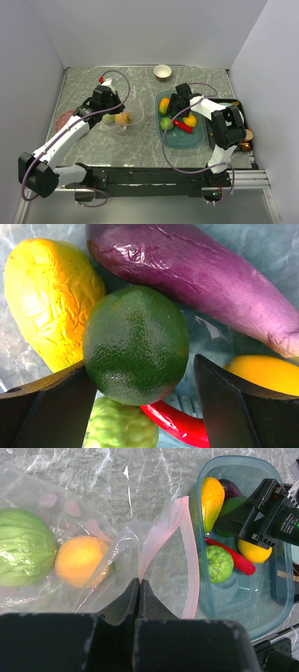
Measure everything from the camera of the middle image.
how far from the purple eggplant located at <201, 284> are the gripper tips right now
[A] 0.16 m
[B] 0.08 m
B
how much left or right till im lined up with the red chili located at <180, 426>
[A] right 0.03 m
[B] left 0.03 m
A
does the tool need to go right to center on the yellow-orange fruit located at <47, 303>
[A] Yes
[B] No
B
